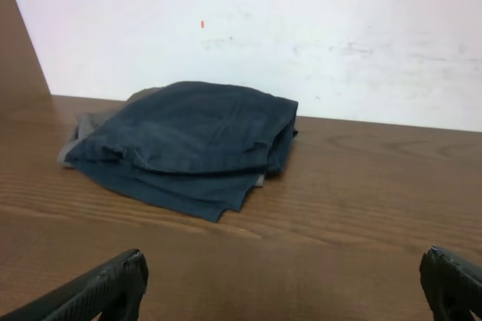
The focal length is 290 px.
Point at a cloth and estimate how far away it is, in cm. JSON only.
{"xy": [180, 152], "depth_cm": 36.1}
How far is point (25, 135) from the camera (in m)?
0.466
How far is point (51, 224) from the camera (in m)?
0.312
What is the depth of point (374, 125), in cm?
58.6
